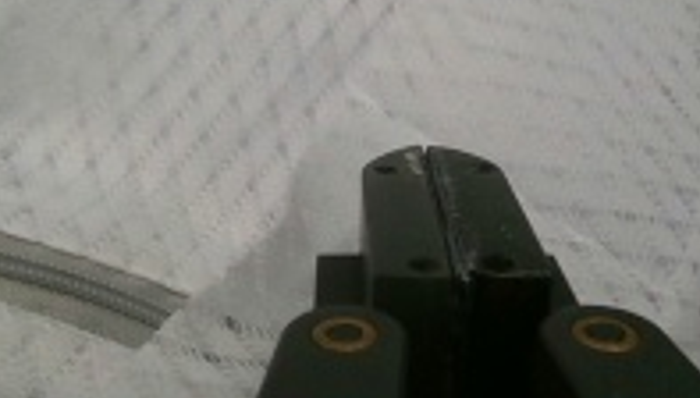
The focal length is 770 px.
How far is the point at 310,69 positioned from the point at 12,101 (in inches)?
2.03

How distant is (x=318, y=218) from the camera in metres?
0.129

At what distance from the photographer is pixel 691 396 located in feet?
0.209

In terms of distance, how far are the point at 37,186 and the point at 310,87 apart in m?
0.051

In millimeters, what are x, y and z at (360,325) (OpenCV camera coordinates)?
(1, 12, 75)

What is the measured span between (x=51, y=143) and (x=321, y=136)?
1.77 inches

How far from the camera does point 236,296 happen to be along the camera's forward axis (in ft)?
0.385

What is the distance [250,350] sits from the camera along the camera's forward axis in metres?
0.113

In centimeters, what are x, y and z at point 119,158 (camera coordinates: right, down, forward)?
(-3.7, -0.6, 12.3)

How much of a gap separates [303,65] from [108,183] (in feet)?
0.141

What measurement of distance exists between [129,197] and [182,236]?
0.40 inches

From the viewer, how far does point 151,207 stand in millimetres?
120

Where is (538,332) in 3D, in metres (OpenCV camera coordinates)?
(0.018, 0.013, 0.073)

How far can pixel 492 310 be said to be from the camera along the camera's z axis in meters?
0.080

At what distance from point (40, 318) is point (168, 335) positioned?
1.7 centimetres

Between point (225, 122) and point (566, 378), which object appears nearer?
point (566, 378)

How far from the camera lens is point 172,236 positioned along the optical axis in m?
0.119

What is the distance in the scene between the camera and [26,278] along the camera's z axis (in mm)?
105

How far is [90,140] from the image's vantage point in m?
0.122
